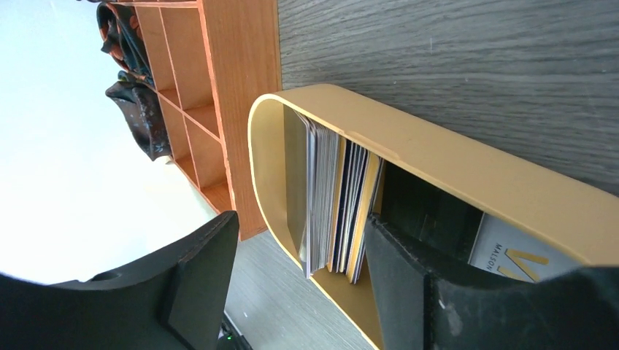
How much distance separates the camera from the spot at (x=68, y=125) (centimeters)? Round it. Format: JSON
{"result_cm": 67}
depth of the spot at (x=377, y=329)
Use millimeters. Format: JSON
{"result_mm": 148}
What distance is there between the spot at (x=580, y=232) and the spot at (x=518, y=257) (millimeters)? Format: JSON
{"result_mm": 36}
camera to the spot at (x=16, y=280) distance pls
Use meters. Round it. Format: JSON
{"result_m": 0.04}
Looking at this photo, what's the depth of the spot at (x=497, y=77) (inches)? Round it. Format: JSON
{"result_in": 4}
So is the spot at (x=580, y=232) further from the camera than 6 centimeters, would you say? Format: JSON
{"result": true}
